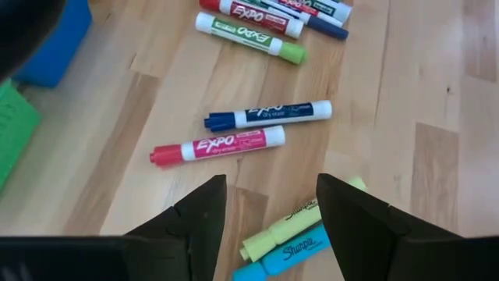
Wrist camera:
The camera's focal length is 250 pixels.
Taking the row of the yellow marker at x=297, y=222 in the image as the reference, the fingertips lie above it.
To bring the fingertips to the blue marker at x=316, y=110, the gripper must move 2.0 inches to the right, 0.1 inches up and 5.5 inches forward.
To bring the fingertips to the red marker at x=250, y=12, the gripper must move 0.4 inches to the left, 3.7 inches up and 8.1 inches forward.
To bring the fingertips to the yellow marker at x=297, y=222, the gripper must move 1.1 inches to the right, 3.1 inches down and 3.1 inches forward.
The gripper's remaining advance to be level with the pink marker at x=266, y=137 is 4.7 inches.
